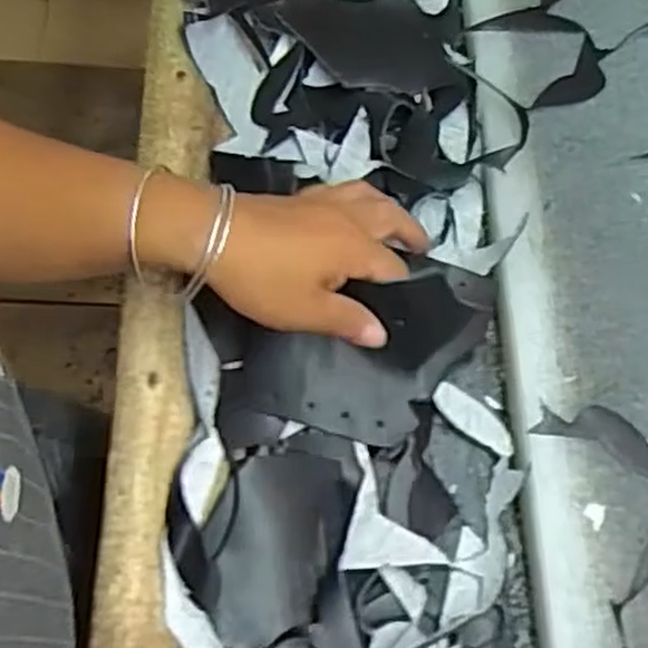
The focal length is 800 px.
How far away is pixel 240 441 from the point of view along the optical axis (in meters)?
0.477

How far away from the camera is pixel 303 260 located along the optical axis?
1.368 ft

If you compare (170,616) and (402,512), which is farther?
(402,512)

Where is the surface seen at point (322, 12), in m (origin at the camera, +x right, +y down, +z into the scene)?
(-0.002, -0.238, 0.581)

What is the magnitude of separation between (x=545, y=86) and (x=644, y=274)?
5.94 inches

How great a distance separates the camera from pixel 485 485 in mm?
488

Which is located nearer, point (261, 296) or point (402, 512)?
point (261, 296)

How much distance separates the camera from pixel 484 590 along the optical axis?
18.09 inches

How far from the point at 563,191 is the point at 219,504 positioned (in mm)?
288

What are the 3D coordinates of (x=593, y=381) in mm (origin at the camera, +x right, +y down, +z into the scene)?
(162, 33, 476)

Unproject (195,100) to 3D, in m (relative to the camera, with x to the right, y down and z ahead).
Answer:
(-0.083, -0.147, 0.515)

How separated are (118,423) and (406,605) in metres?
0.180

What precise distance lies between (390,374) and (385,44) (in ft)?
0.881

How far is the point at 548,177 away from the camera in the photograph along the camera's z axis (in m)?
0.522

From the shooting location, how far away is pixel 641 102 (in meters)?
0.535

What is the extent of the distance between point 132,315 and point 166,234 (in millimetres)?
83

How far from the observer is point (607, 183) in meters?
0.521

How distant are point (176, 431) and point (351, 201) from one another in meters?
0.157

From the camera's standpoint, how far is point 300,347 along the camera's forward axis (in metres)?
0.475

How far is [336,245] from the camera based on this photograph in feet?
1.388
